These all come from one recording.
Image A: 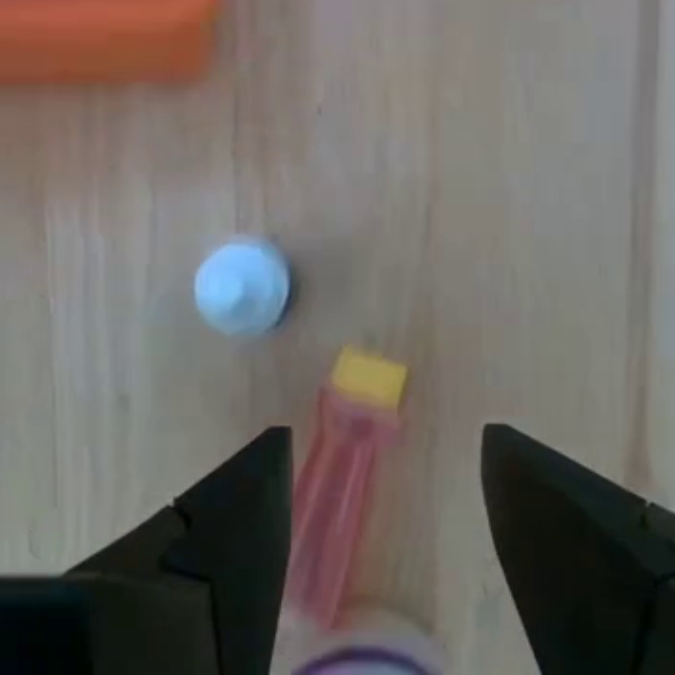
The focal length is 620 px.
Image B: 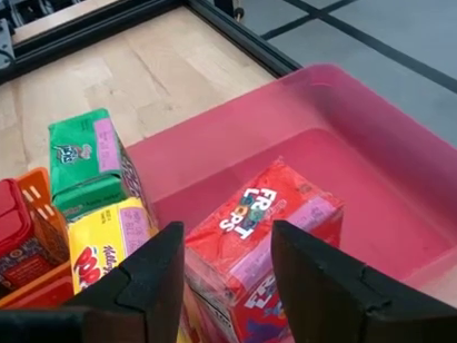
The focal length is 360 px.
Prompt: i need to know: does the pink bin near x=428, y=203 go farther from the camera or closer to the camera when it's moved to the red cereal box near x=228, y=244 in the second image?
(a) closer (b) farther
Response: a

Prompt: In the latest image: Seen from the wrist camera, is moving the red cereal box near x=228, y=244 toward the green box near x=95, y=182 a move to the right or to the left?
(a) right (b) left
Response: b

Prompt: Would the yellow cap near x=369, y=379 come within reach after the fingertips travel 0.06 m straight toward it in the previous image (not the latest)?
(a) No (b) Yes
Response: b

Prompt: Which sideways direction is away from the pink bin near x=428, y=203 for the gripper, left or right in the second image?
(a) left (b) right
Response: a

